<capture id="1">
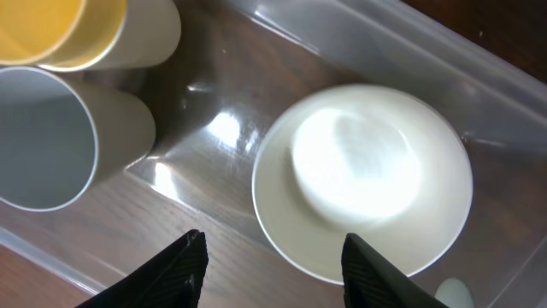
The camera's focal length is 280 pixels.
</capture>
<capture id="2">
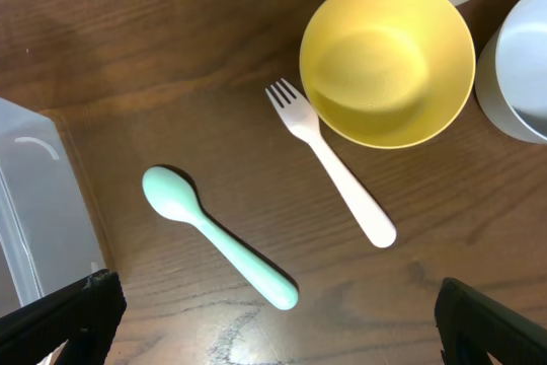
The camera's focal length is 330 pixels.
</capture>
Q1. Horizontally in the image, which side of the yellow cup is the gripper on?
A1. left

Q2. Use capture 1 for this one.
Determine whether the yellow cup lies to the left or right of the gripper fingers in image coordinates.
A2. left

